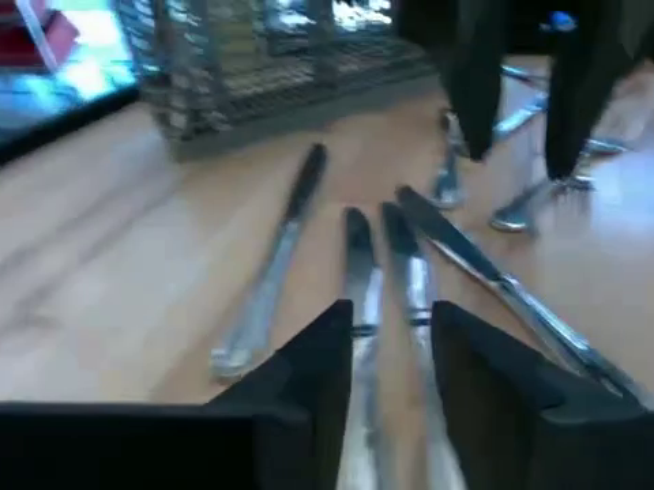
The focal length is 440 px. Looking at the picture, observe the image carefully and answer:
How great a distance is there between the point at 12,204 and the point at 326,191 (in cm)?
24.6

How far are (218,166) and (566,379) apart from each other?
342mm

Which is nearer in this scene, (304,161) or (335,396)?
(335,396)

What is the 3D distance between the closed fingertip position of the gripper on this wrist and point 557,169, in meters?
0.08

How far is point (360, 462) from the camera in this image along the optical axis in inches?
6.16

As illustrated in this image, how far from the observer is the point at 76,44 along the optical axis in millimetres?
3221

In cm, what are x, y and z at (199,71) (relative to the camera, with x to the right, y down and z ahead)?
(-9.9, -13.5, 34.6)

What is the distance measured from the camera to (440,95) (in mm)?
460

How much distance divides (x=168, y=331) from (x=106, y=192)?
0.18 m

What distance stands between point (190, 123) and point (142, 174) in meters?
0.06

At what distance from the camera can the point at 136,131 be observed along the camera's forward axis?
458mm

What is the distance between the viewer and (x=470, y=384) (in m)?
0.07

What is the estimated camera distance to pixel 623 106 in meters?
0.39

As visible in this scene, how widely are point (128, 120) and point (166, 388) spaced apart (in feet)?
1.26

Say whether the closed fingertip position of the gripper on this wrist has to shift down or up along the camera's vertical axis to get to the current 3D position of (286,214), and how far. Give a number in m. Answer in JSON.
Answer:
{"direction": "up", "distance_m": 0.041}

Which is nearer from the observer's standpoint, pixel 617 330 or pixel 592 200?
pixel 617 330

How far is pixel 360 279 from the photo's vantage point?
0.23 metres

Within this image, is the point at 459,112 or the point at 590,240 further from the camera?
the point at 590,240

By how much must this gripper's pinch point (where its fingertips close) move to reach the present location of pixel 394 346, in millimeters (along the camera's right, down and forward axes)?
(16, 26, 89)

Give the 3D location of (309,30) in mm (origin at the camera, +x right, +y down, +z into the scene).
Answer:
(-14, -180, 371)

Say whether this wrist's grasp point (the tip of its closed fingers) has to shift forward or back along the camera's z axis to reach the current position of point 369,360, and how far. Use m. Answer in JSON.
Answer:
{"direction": "forward", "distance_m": 0.084}

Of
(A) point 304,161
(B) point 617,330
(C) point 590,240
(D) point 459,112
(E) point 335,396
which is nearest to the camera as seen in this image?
(E) point 335,396

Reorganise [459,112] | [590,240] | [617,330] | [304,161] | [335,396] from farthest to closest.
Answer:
[304,161] → [590,240] → [617,330] → [459,112] → [335,396]

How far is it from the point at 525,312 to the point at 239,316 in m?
0.14

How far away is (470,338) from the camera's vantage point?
8.2cm

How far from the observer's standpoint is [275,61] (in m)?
0.37

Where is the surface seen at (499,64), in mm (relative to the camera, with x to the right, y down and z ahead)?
(56, -59, 142)
